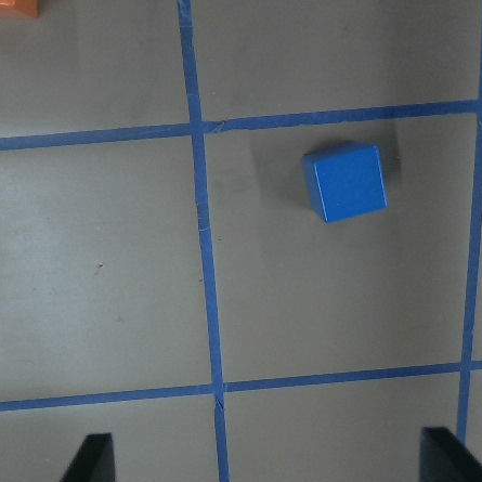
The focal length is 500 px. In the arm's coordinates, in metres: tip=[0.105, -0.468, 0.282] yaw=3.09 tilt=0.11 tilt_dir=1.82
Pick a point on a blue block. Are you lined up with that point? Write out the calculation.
Blue block: at (343, 173)
Spot straight below the gripper: (229, 255)
Error right in the image ≈ 0.084 m
Error up in the image ≈ 0.071 m
Image right, in the arm's axes = (cos(yaw), sin(yaw)) = (cos(3.09), sin(3.09)) = (-0.999, 0.052)
Image up, in the arm's axes = (-sin(yaw), cos(yaw)) = (-0.052, -0.999)
Move = error right × image right + error up × image up = 0.084 × (-0.999, 0.052) + 0.071 × (-0.052, -0.999) = (-0.088, -0.067) m
Target = tip + move = (0.105, -0.468) + (-0.088, -0.067) = (0.017, -0.535) m
Length of the move = √((-0.088)² + (-0.067)²) = 0.111 m
Lined up (within 0.02 m)? 0.111 ≥ 0.02, so no
